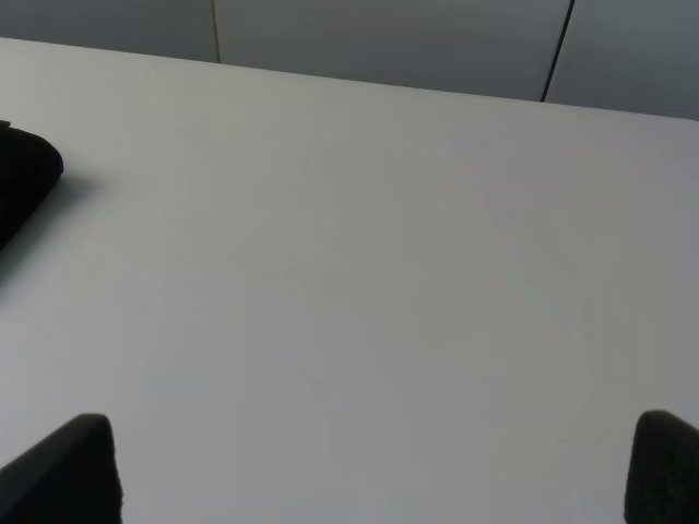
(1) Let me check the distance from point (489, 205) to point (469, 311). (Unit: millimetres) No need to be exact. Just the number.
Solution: 117
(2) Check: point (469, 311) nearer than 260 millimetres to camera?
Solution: no
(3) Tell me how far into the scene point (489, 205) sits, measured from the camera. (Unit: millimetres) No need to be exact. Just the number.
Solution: 547
